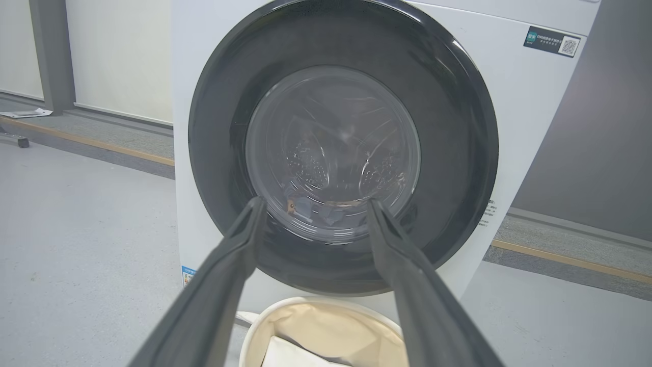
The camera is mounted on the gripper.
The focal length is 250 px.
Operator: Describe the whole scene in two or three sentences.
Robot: A white front-loading machine with a round, dark-rimmed door stands on a pale grey floor, with two dark gripper fingers reaching towards it. A cream-lined container with something white inside sits in front of it. Pale and grey panels line the background.
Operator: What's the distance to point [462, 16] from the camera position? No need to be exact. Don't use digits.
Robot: Thirteen inches.
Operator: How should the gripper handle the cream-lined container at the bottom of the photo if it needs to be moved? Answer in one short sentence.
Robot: Grip it firmly by the rim and keep it upright so that nothing inside falls out.
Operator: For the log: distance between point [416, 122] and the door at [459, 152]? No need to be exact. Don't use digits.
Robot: Three inches.
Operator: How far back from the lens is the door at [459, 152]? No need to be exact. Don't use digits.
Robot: Fourteen inches.
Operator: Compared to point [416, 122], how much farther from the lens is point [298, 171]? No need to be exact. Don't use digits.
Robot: Five inches.
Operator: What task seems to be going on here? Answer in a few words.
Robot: Doing laundry
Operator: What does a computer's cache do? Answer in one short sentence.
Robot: It keeps frequently used data close at hand so that it can be accessed faster.
